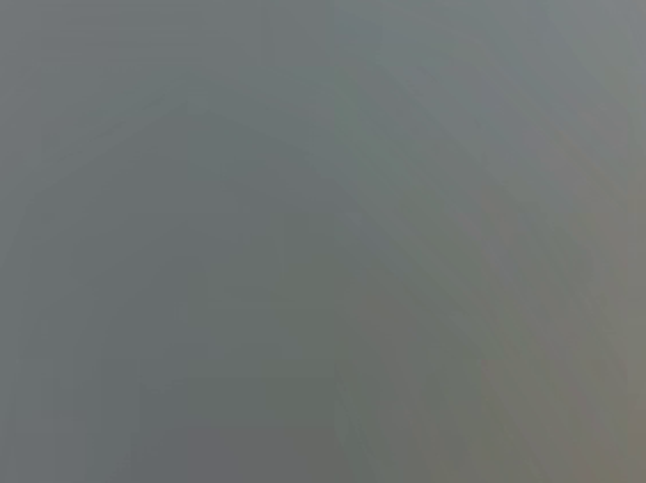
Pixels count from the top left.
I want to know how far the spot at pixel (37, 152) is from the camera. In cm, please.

30.3 cm

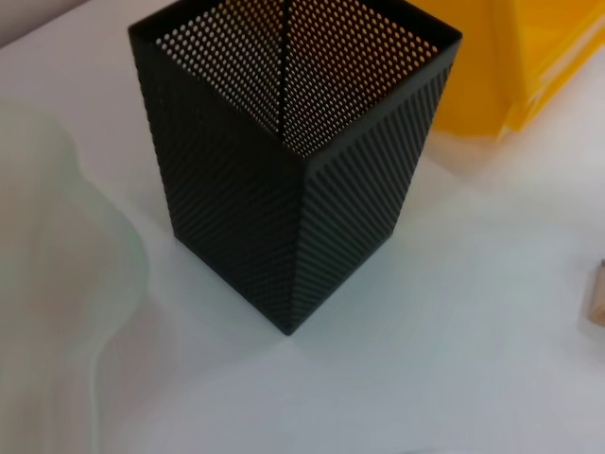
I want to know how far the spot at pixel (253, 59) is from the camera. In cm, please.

22.1 cm

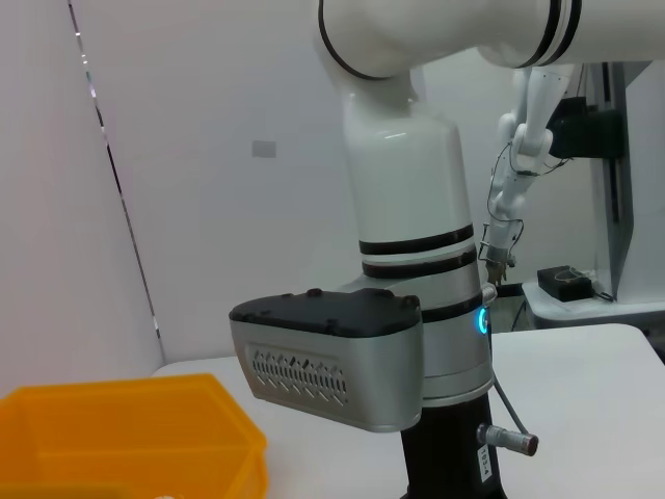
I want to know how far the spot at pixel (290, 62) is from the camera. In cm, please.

74.3 cm

